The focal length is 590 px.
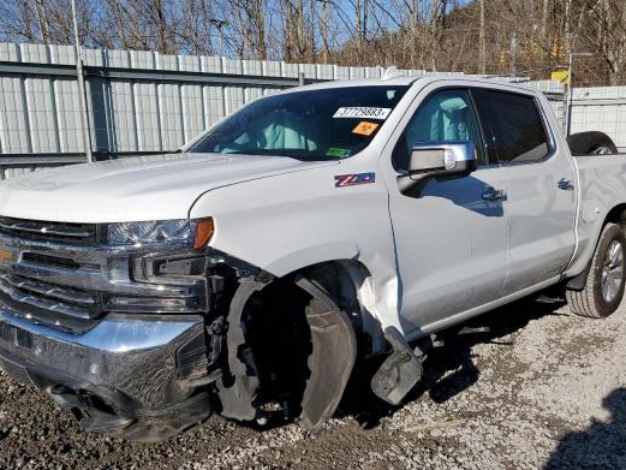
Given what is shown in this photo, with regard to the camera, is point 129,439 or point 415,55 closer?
point 129,439

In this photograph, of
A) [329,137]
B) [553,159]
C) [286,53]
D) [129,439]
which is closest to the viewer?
[129,439]

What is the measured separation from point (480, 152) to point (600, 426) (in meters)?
1.79

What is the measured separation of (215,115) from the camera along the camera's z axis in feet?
27.9

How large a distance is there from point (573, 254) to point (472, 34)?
14.3 metres

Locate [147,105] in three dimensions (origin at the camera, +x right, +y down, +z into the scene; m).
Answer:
(-2.25, -1.76, 7.94)

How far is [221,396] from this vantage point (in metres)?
2.47

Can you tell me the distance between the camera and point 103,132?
767 centimetres

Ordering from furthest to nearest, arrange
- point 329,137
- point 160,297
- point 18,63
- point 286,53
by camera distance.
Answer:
point 286,53 → point 18,63 → point 329,137 → point 160,297

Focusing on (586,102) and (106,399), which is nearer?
(106,399)

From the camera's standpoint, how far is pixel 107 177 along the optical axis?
2.69m

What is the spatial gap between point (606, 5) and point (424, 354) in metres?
16.2

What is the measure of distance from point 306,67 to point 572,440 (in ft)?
23.7

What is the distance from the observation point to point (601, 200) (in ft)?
16.5

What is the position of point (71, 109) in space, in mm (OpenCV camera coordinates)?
(-3057, -1582, 7390)

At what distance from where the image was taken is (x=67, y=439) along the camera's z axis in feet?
10.4

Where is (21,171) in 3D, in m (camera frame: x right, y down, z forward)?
(-3.60, -0.78, 7.15)

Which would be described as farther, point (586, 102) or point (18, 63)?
point (586, 102)

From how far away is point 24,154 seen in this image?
281 inches

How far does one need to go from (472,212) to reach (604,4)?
15.6 meters

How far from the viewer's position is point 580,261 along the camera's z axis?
494cm

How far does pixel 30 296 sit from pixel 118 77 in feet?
18.5

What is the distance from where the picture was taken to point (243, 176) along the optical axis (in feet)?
8.62
